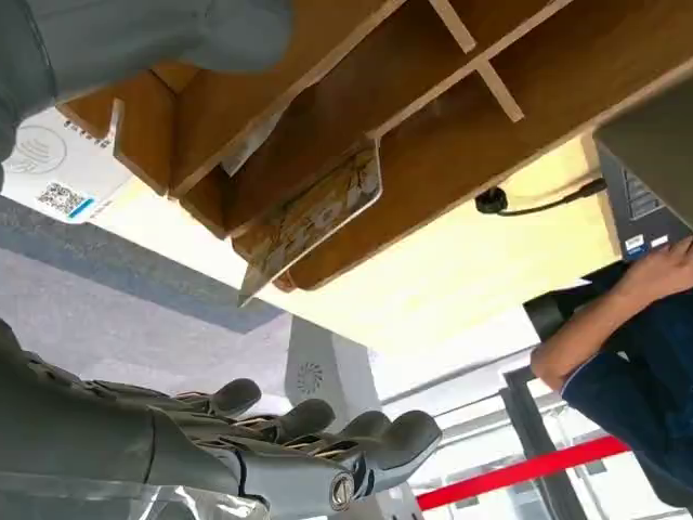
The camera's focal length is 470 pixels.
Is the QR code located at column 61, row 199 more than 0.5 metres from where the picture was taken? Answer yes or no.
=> no
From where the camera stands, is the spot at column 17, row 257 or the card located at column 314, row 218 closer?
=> the card located at column 314, row 218
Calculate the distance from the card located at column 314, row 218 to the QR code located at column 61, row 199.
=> approx. 0.195 metres
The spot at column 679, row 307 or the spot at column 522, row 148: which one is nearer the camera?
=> the spot at column 522, row 148
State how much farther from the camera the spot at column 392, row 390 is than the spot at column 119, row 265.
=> approx. 1.664 metres
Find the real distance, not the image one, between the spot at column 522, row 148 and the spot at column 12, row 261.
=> approx. 1.663 metres
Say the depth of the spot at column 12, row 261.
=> approx. 1.383 metres
